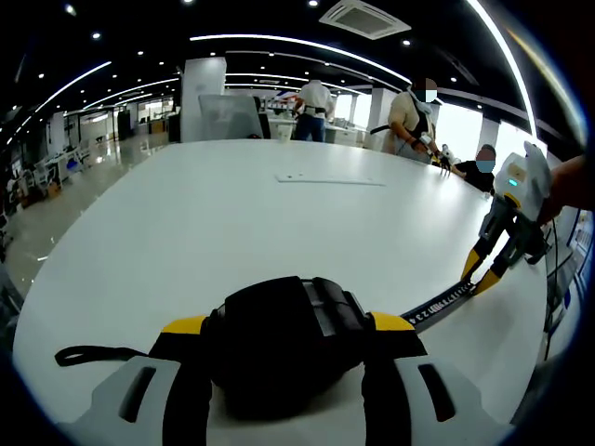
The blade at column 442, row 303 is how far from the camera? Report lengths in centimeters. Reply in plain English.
The distance from the camera to the blade at column 442, row 303 is 16 centimetres.
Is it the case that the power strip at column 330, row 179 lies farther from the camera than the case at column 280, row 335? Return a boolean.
True
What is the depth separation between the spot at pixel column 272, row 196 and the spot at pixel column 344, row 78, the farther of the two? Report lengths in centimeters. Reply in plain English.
In this image, the spot at pixel column 344, row 78 is behind the spot at pixel column 272, row 196 by roughly 450 centimetres.
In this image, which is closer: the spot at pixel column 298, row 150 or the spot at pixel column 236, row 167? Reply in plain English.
Of the spot at pixel column 298, row 150 and the spot at pixel column 236, row 167, the one in front from the camera's view is the spot at pixel column 236, row 167.
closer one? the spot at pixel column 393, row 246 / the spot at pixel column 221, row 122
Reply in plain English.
In the comparison between the spot at pixel column 393, row 246 and the spot at pixel column 221, row 122, the closer to the camera is the spot at pixel column 393, row 246.
